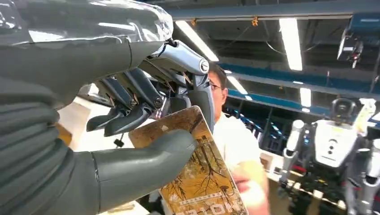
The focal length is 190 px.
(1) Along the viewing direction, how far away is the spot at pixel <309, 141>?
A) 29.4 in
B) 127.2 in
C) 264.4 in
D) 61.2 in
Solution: D
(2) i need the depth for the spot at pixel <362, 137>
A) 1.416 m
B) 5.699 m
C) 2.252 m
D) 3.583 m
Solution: A
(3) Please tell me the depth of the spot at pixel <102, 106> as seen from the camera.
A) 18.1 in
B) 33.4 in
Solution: A
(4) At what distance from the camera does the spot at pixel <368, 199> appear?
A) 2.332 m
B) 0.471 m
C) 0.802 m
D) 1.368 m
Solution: D
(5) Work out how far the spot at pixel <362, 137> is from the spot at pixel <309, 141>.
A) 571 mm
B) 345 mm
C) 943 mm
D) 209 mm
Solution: B
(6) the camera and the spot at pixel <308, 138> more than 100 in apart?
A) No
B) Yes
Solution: A
